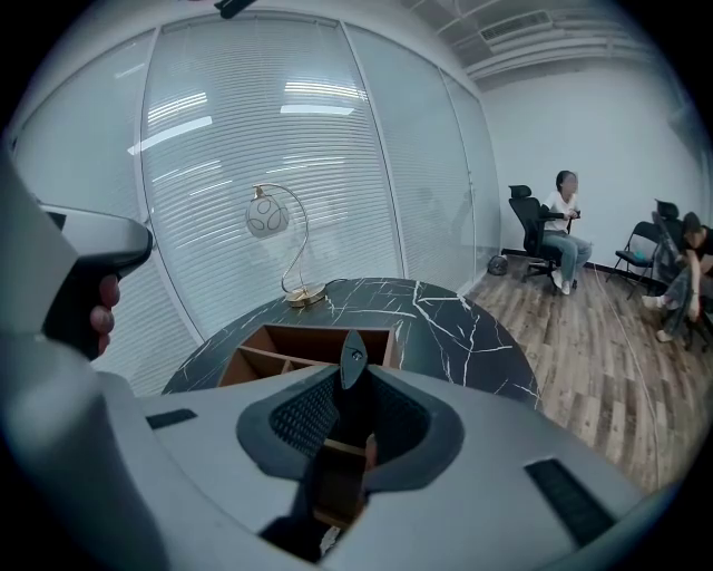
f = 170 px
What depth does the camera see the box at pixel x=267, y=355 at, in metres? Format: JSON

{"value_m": 0.16}

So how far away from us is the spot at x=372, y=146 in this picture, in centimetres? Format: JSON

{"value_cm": 73}

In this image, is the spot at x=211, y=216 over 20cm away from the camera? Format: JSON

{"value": true}

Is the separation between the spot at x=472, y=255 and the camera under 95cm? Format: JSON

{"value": false}

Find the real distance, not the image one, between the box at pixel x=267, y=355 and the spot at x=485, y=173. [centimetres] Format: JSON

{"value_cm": 244}

